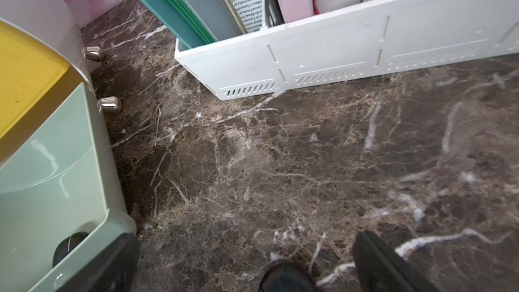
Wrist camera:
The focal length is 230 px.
Query: Specify the displacement of the fingertips to the black case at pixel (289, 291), resolved along the gripper's left-right, up-down and forward-back axes. Measure in cm. Roughly is fine.
Result: 3 right, then 10 down, then 4 forward
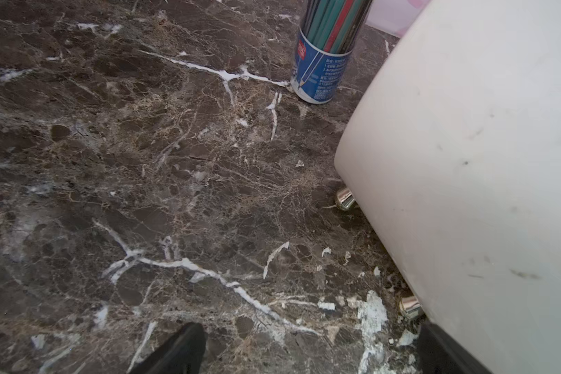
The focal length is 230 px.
Query: Specify the displacement of the fingertips to the blue-lidded pencil tube, resolved along the gripper's left-right, up-down and forward-back axes. Measure in cm. Roughly is fine.
Result: 1 right, then 11 up, then 23 forward
